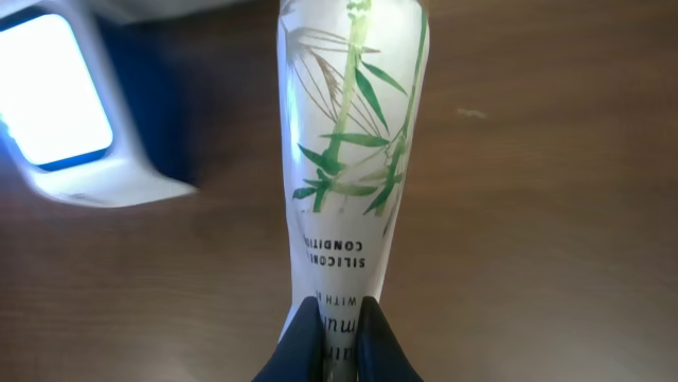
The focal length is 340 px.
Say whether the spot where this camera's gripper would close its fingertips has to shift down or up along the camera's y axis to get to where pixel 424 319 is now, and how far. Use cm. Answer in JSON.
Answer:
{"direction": "down", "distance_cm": 4.8}

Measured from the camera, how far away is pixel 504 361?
0.678 feet

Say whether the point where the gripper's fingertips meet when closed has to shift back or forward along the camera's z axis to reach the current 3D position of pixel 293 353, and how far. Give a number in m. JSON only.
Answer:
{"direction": "back", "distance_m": 0.031}

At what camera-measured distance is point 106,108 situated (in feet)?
0.656

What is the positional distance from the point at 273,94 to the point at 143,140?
0.091 meters

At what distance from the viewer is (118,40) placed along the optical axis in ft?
0.703

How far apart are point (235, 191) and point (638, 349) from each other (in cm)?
26.6

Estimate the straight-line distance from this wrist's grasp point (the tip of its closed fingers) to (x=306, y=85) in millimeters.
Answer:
63

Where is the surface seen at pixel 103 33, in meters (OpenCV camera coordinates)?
(-0.137, -0.092, 0.200)

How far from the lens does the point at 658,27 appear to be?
18.9 centimetres

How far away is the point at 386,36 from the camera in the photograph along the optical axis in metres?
0.084

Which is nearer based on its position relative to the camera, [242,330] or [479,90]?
[479,90]

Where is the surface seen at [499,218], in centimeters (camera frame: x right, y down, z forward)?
(10.0, 1.7, 20.9)

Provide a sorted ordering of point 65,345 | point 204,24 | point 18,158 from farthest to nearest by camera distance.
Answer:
point 65,345, point 204,24, point 18,158

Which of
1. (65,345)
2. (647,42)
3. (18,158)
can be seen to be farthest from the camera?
(65,345)

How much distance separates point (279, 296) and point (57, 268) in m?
0.213

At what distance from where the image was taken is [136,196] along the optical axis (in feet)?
0.851

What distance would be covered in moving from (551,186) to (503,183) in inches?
1.03

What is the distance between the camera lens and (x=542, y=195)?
0.665 feet

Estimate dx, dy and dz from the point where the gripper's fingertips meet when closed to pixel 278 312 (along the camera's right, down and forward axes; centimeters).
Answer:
(-4.1, 5.3, 15.1)

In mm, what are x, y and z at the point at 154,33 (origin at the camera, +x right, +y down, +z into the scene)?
(-143, -124, 269)

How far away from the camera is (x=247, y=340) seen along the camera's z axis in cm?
25.2

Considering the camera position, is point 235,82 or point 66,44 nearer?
point 66,44

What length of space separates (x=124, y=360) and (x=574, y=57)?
0.390 meters

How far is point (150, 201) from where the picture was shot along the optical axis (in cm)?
27.2

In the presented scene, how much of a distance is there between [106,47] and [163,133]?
0.063 m

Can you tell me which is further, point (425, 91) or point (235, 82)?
point (235, 82)
